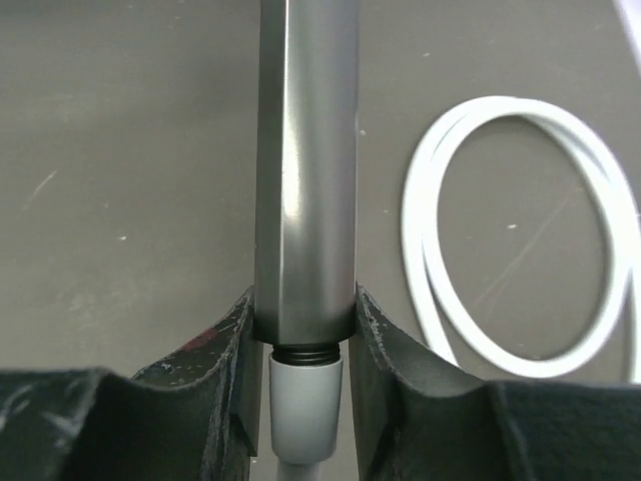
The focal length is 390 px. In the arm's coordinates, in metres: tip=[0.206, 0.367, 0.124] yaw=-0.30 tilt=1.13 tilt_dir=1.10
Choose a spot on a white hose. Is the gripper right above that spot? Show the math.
White hose: at (428, 280)
Spot straight below the gripper: (310, 297)
Offset right in the image: about 0.132 m
Offset up in the image: about 0.027 m
Image right, in the arm's axes = (cos(yaw), sin(yaw)) = (cos(-0.30), sin(-0.30)) = (0.955, -0.296)
Image up, in the arm's axes = (-sin(yaw), cos(yaw)) = (0.296, 0.955)
Move = offset right * image right + offset up * image up = 0.132 * (0.955, -0.296) + 0.027 * (0.296, 0.955) = (0.134, -0.013) m
Goal = tip + move = (0.206, 0.367) + (0.134, -0.013) = (0.340, 0.354) m
Length of the move = sqrt(0.134^2 + (-0.013)^2) = 0.135 m
Lined up (within 0.02 m)? 0.135 >= 0.02, so no
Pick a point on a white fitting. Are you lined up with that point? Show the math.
White fitting: at (303, 391)
Spot straight below the gripper: (310, 297)
Offset right in the image: about -0.009 m
Offset up in the image: about -0.031 m
Image right, in the arm's axes = (cos(yaw), sin(yaw)) = (cos(-0.30), sin(-0.30)) = (0.955, -0.296)
Image up, in the arm's axes = (-sin(yaw), cos(yaw)) = (0.296, 0.955)
Move = offset right * image right + offset up * image up = -0.009 * (0.955, -0.296) + (-0.031) * (0.296, 0.955) = (-0.018, -0.027) m
Goal = tip + move = (0.206, 0.367) + (-0.018, -0.027) = (0.188, 0.340) m
Length of the move = sqrt((-0.018)^2 + (-0.027)^2) = 0.032 m
Lined up (within 0.02 m)? 0.032 >= 0.02, so no
